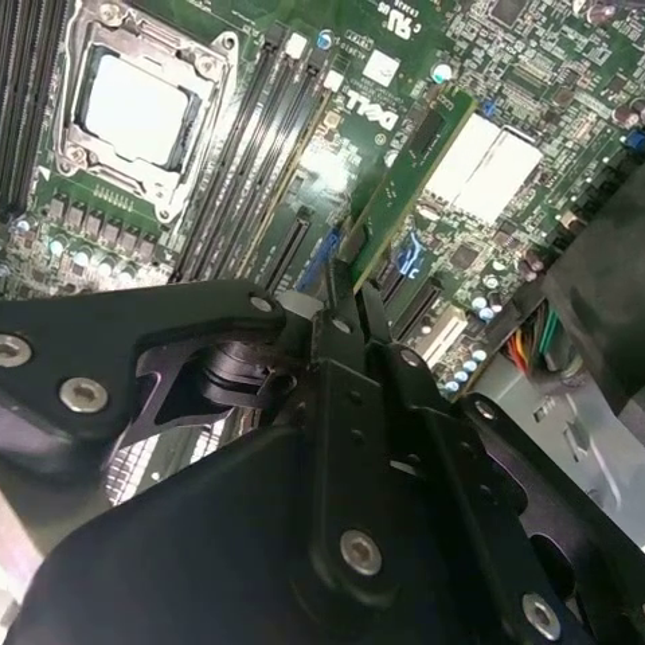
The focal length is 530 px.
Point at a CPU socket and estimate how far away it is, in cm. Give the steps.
Location: (148, 90)
Edge pixels: (61, 91), (214, 131)
Span in the image = √((214 − 61)² + (131 − 91)²) = 158 px
Physical span ≈ 7.6 cm
Distance = focal length × physical span / span in the image = 530 × 7.6 / 158 = 25.5 cm
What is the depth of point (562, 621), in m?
0.067
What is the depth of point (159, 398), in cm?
10.0
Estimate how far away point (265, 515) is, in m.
0.073
